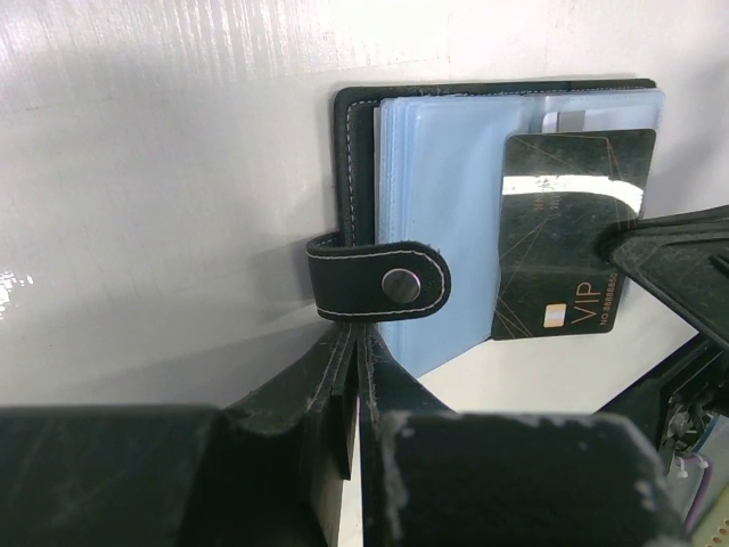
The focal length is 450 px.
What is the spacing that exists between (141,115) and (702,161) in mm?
295

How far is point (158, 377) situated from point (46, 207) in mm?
50

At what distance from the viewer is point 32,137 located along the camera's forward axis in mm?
88

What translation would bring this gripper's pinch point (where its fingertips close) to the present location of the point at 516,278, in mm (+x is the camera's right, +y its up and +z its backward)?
(64, 14, -25)

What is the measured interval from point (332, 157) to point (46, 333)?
8.3 centimetres

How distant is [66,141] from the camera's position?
0.09 metres

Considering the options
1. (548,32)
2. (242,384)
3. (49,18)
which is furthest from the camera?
(548,32)

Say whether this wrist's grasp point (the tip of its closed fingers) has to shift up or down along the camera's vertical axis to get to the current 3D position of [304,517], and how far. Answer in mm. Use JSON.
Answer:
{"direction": "down", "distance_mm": 19}

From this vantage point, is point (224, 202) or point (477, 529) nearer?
point (477, 529)

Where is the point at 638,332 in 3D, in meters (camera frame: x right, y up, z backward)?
(0.176, -0.037, -0.280)

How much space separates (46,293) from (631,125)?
0.619 feet

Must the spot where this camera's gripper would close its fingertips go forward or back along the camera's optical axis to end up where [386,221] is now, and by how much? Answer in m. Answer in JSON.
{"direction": "back", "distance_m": 0.019}

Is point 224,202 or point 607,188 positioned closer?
point 224,202

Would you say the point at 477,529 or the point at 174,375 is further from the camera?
the point at 174,375

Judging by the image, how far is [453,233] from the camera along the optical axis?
14.8 centimetres

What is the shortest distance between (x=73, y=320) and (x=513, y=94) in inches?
5.72

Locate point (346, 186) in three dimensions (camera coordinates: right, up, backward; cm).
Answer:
(-0.5, 2.5, -12.7)

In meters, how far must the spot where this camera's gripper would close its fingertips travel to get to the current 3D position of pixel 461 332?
0.05

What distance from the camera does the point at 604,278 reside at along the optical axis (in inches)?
7.17

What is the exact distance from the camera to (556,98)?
0.15m

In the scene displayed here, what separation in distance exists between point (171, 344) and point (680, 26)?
25.1cm

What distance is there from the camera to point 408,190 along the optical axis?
5.11 inches

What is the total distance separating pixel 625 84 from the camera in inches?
7.25

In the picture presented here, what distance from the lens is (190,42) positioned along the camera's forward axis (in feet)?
0.32

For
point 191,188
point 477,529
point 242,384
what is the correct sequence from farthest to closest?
point 242,384
point 191,188
point 477,529

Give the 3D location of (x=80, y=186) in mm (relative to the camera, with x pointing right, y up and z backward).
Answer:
(-62, 19, -95)

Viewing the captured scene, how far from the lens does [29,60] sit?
85 mm
